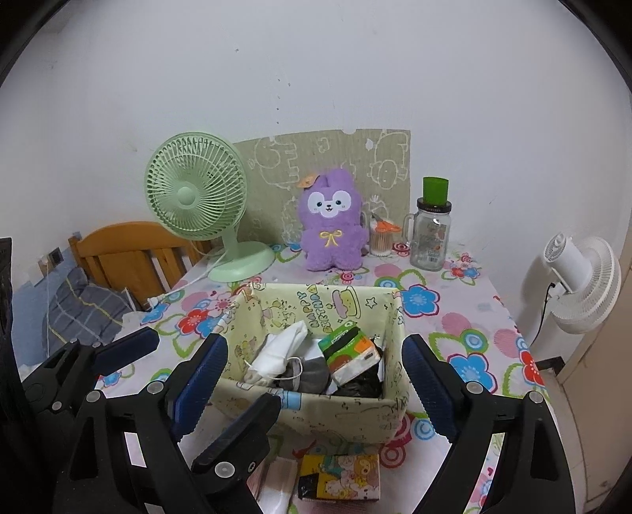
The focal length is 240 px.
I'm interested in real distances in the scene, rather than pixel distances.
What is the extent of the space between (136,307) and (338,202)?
924 mm

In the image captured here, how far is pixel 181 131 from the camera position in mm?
510

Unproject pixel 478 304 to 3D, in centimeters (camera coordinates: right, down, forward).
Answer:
(29.1, 5.9, 35.7)

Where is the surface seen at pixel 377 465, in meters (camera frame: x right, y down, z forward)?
(0.057, 0.177, 0.163)

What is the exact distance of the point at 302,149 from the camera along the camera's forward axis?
1.680 feet

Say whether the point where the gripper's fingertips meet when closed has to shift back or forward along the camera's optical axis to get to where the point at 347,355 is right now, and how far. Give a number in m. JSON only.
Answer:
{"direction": "forward", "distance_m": 0.110}

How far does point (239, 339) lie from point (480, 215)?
61.0cm

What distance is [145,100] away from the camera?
0.46 meters

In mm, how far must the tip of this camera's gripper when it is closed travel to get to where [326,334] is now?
194

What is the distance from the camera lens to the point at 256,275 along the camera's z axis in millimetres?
517

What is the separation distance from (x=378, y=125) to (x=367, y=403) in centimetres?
52.3

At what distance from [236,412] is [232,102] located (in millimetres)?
617

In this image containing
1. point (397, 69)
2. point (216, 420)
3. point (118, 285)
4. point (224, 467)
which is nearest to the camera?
point (224, 467)

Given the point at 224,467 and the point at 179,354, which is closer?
the point at 224,467

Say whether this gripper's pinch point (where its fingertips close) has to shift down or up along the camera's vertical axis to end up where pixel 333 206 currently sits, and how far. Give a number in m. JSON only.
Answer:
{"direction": "up", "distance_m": 0.166}

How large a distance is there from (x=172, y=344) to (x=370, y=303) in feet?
1.06

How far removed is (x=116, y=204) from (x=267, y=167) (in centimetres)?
62.9

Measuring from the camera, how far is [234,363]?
0.841ft

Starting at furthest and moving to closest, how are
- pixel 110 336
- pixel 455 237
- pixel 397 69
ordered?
pixel 110 336, pixel 455 237, pixel 397 69

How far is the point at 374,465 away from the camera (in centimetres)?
16.3

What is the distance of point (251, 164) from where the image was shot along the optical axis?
54.6cm

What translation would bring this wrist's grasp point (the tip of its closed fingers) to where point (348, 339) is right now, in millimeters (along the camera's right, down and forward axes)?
(37, 39, 134)

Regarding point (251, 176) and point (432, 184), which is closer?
point (432, 184)

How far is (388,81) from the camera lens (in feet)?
1.29

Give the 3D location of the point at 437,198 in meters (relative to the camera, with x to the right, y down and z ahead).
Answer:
(0.228, -0.134, 0.396)

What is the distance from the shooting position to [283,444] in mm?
210
